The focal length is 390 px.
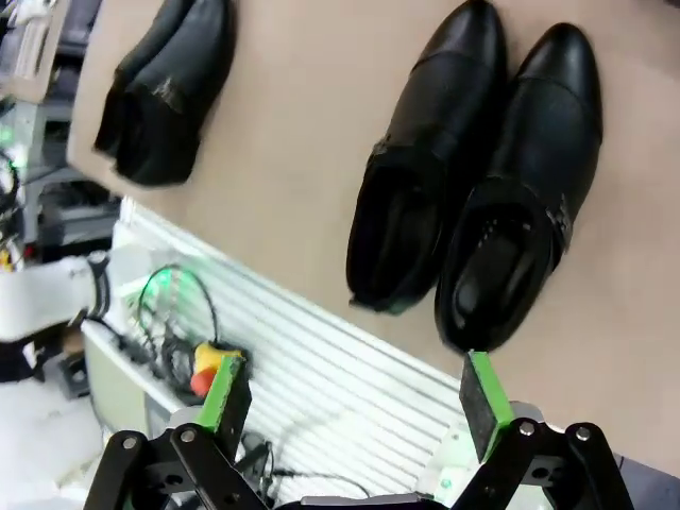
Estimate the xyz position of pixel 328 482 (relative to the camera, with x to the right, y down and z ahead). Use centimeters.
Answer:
(-2.9, 40.0, 62.2)

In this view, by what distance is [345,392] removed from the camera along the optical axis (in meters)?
0.57

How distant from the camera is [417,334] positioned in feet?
1.18

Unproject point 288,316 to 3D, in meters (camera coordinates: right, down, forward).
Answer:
(-0.089, 0.085, 0.601)

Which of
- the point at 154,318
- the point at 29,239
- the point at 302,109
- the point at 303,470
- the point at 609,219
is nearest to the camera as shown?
the point at 609,219

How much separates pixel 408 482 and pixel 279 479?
284 mm

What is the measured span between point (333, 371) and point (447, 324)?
1.186 feet

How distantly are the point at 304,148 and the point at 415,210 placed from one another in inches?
7.01

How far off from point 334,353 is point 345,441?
0.16 m

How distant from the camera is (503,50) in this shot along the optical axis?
259 mm

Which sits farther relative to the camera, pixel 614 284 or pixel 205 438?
pixel 614 284

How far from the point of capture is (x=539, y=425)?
3.60 inches

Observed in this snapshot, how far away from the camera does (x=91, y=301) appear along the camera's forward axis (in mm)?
621

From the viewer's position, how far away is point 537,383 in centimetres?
31.2

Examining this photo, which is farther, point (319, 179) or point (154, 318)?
point (154, 318)

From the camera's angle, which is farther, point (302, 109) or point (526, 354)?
point (302, 109)

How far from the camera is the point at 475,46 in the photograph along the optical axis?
0.26 metres

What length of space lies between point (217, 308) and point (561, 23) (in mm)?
662

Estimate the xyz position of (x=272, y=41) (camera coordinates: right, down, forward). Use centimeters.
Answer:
(-8.3, -25.2, 38.7)

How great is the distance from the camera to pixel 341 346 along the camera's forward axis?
1.848ft

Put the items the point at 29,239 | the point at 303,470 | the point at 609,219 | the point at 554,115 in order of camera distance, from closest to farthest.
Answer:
the point at 554,115
the point at 609,219
the point at 303,470
the point at 29,239

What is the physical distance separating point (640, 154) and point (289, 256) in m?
0.36

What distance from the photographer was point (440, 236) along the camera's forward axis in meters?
0.25
